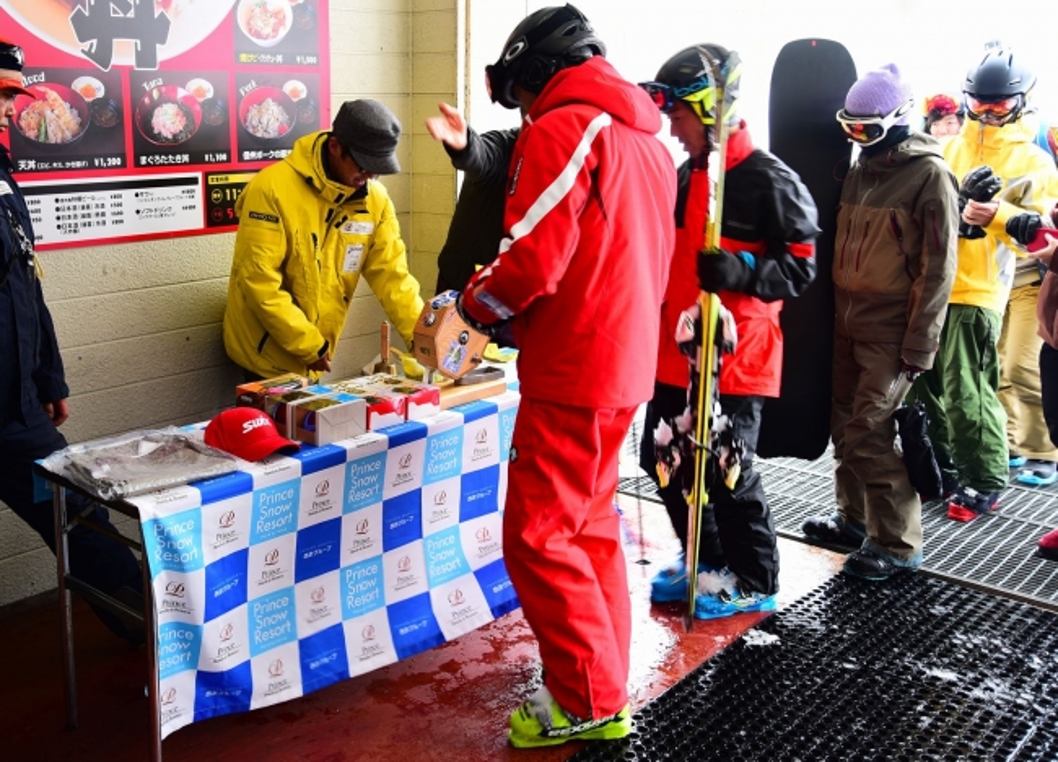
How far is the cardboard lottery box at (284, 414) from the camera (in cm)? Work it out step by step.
Opposite edges: (320, 385), (281, 434)
Actual size ≈ 17.4 cm
Size in pixels = √((320 - 281)² + (434 - 385)²) = 63 px
Focal length ≈ 1080 px
Depth = focal length · actual size / size in pixels = 1080 · 17.4 / 63 = 298.3 cm
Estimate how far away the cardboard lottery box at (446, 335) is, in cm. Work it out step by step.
Opposite edges: (426, 302), (473, 369)
Actual size ≈ 24.9 cm
Size in pixels = √((473 - 426)² + (369 - 302)²) = 82 px
Depth = focal length · actual size / size in pixels = 1080 · 24.9 / 82 = 328.0 cm
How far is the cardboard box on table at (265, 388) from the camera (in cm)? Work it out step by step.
Opposite edges: (235, 399), (308, 384)
Actual size ≈ 21.6 cm
Size in pixels = √((308 - 235)² + (399 - 384)²) = 75 px
Depth = focal length · actual size / size in pixels = 1080 · 21.6 / 75 = 311.0 cm
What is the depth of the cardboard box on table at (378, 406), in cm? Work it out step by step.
Opposite edges: (332, 385), (405, 420)
Actual size ≈ 23.7 cm
Size in pixels = √((405 - 332)² + (420 - 385)²) = 81 px
Depth = focal length · actual size / size in pixels = 1080 · 23.7 / 81 = 316.0 cm
